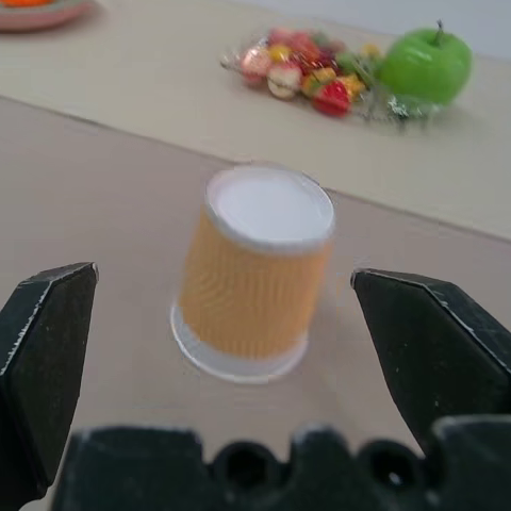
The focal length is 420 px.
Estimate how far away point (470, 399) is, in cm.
6.5
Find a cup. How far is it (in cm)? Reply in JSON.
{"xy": [244, 308], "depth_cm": 17.7}
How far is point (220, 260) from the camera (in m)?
0.170
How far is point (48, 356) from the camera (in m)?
0.069
